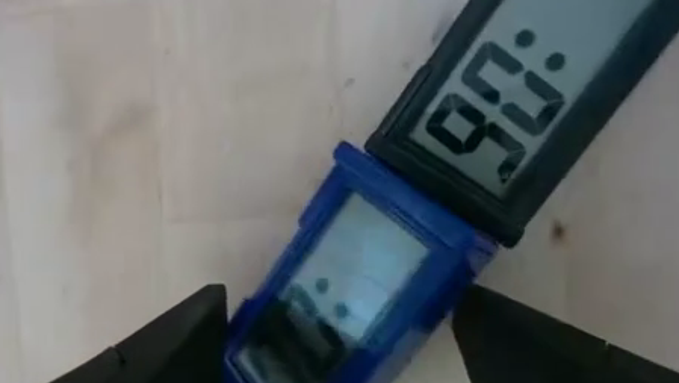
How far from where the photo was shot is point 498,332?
89mm

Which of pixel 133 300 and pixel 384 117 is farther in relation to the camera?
pixel 133 300

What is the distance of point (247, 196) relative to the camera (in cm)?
11.5

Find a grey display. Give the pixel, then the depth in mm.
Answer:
(549, 80), 94 mm

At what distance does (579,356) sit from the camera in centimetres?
7.2

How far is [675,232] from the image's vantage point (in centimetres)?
10.3

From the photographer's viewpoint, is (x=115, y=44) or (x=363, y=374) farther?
(x=115, y=44)

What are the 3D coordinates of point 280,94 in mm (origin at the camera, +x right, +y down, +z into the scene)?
(-14, -22, 113)

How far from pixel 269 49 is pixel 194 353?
2.73 inches

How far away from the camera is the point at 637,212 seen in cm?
10.4

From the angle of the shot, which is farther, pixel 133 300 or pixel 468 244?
pixel 133 300

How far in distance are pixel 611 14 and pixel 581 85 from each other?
0.01m

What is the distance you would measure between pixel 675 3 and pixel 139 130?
0.11 metres

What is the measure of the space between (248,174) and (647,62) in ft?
0.27

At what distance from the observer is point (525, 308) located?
0.301 feet

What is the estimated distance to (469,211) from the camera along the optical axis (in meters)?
0.10

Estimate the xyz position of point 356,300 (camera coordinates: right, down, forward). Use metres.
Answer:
(0.003, 0.022, 0.098)

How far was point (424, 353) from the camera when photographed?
11.1cm
